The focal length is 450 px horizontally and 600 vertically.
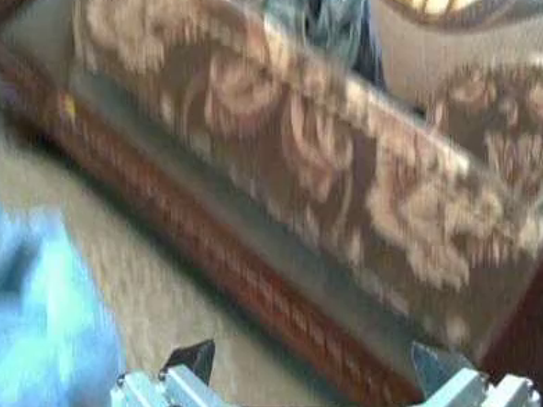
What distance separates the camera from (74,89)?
1020 mm

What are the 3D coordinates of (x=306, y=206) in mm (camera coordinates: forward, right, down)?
(762, 58, 4)

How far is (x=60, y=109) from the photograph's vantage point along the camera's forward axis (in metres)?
1.020

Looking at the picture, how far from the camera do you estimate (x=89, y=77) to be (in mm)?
997

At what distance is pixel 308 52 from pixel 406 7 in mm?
939

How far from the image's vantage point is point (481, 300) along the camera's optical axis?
686 millimetres

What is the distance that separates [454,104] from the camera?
1259 mm

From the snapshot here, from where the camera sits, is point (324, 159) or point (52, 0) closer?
point (324, 159)

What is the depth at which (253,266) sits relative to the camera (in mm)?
899

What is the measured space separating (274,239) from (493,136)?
0.712 metres

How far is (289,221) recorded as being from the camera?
0.778 metres

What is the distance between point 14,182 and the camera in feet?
3.246

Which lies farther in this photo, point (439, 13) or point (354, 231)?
point (439, 13)

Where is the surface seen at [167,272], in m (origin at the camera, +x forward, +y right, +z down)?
(1.015, -0.231, 0.116)

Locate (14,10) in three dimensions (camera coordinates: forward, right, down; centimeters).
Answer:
(104.2, -58.0, -32.7)

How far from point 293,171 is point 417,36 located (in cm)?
100.1

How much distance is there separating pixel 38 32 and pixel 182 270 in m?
0.510

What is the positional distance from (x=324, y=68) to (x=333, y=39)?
51.1 centimetres

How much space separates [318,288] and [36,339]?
23.80 inches

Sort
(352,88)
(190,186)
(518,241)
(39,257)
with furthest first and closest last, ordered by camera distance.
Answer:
(190,186)
(352,88)
(518,241)
(39,257)

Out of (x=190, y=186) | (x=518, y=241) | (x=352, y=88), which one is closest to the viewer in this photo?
(x=518, y=241)

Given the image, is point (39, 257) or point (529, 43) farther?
point (529, 43)

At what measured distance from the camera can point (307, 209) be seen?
761 millimetres
